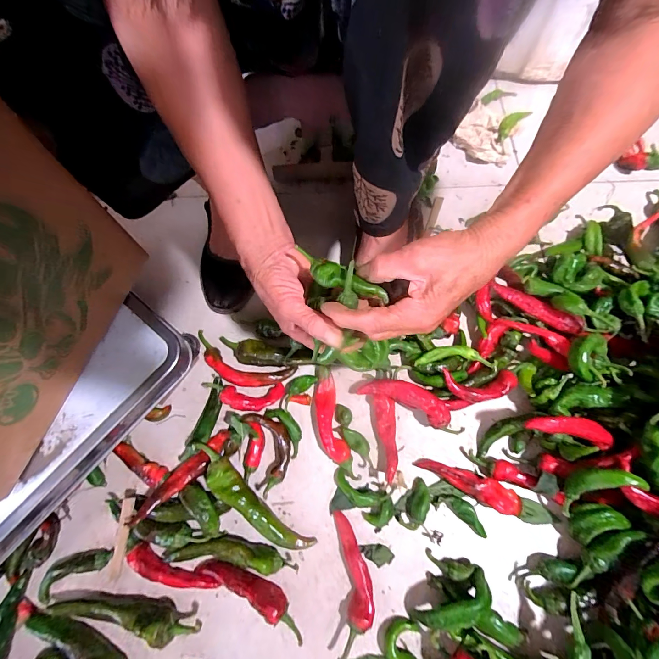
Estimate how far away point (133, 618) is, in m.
0.326
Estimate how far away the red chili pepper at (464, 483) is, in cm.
37.8
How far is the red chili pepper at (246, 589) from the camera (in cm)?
35.1
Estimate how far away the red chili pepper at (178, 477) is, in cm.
38.5
